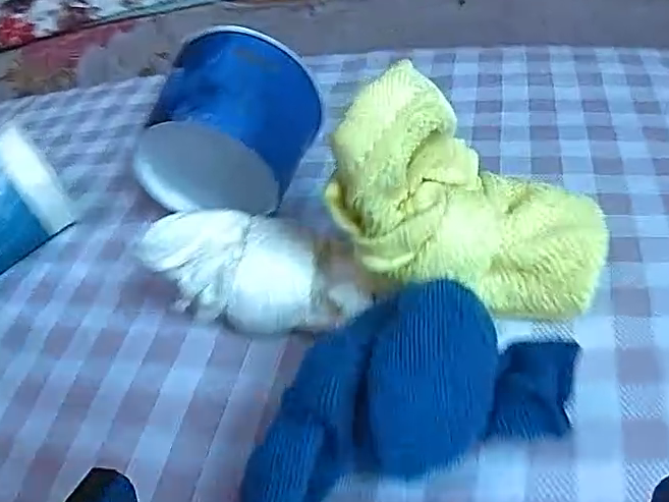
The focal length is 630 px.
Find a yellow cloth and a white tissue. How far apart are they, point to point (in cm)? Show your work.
Yellow cloth: at (414, 199), depth: about 17.4 cm
White tissue: at (262, 272), depth: about 20.7 cm
Difference in the image plane: about 5.3 cm
Depth difference = 20.7 - 17.4 = 3.3 cm
Total distance = sqrt(difference in the image plane^2 + depth difference^2) = sqrt(5.3^2 + 3.3^2) = 6.2 cm
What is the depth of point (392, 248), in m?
0.181
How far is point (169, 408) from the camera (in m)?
0.212
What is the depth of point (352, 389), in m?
0.157
